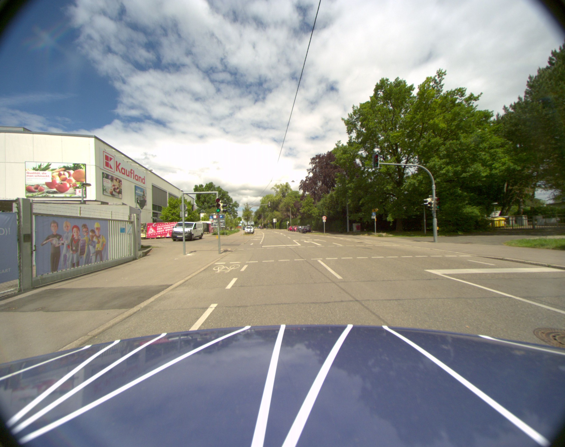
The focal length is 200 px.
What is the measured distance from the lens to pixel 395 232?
86.9 feet

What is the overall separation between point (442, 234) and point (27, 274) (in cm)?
2896

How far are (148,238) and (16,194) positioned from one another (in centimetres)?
1217

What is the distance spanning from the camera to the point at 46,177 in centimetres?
2042

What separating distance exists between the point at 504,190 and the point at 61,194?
61909 millimetres

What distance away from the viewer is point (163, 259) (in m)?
10.6

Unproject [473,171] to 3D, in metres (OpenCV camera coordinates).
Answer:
(15.93, -4.53, 16.65)

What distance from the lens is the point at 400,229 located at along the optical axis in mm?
26586

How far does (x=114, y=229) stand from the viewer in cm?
879

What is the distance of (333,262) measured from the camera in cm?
867

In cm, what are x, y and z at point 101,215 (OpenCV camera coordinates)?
(-949, -53, 1031)

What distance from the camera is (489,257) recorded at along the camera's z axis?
29.2 feet

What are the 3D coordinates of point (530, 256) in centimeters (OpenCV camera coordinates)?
(1060, 133, 851)

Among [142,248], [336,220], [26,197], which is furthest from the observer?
[336,220]

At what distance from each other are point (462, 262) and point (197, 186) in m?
72.1

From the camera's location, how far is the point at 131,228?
33.1 feet

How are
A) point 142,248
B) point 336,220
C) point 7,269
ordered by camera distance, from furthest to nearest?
point 336,220
point 142,248
point 7,269

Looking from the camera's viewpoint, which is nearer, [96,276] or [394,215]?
[96,276]

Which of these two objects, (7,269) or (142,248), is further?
(142,248)

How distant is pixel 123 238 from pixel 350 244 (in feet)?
49.1

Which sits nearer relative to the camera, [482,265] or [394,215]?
[482,265]

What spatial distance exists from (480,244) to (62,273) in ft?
67.2

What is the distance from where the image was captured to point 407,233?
79.2 ft
